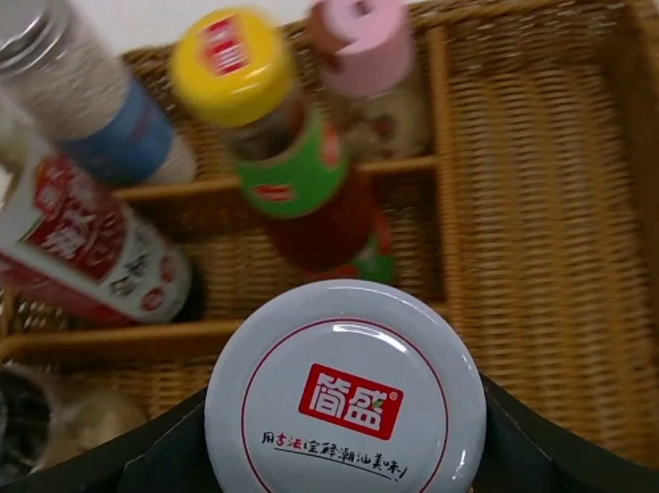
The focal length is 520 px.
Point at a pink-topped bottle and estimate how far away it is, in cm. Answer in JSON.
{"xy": [362, 41], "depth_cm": 23.9}
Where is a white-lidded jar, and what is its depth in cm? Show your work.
Position in the image: (345, 400)
Edge pixels: (206, 420), (484, 420)
Size in the image = 484 - 206 = 278 px
Real size ≈ 5.8 cm
Depth = focal length × real size / size in the image = 520 × 5.8 / 278 = 10.8 cm
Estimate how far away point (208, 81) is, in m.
0.144
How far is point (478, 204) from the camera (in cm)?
32.0
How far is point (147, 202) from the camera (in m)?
0.306
